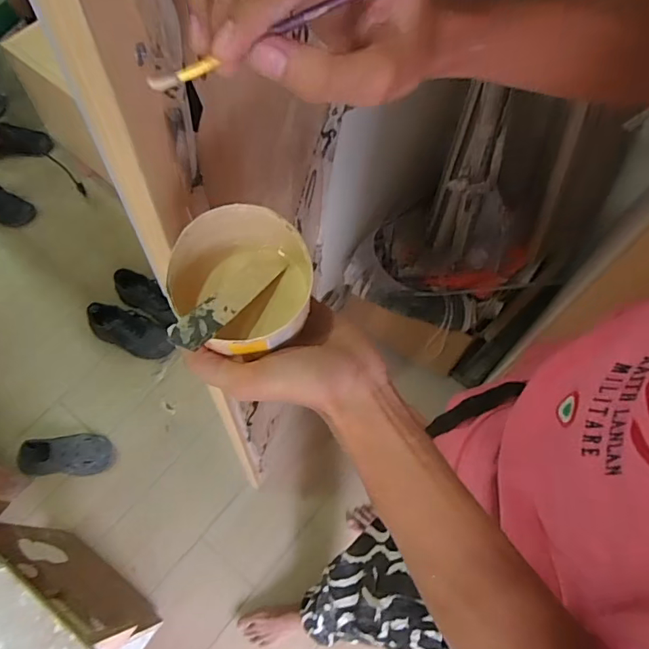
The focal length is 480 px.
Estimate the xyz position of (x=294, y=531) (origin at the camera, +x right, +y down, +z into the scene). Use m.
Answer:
(-0.082, 0.542, 1.194)

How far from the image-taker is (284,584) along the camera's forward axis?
3.656 ft

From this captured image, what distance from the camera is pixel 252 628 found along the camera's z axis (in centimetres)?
107.1

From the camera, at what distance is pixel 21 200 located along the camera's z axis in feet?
5.287

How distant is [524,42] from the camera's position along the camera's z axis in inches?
12.12

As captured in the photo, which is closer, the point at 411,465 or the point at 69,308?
the point at 411,465

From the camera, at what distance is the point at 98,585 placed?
964 mm

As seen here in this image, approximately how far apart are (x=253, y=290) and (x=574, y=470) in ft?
0.830

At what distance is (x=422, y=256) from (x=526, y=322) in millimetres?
334

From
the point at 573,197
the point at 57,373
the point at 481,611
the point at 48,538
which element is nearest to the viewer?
the point at 481,611

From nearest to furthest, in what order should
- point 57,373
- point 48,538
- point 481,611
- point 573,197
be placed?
point 481,611 < point 48,538 < point 573,197 < point 57,373

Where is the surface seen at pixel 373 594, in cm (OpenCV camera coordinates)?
(6.5, 37.0, 62.5)

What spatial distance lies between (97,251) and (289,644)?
129.5 cm

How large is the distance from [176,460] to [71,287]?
705mm

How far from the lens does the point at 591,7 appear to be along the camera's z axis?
1.013 feet

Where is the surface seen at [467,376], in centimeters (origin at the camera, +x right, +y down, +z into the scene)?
(37.1, 15.0, 133.4)

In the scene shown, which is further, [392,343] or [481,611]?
[392,343]

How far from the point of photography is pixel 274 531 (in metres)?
1.193

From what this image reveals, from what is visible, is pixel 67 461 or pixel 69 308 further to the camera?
pixel 69 308

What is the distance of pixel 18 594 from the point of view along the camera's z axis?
1.832 ft

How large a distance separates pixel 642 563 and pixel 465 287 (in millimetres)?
929

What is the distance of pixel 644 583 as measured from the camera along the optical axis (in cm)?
27.5

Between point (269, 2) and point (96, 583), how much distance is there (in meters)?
1.145
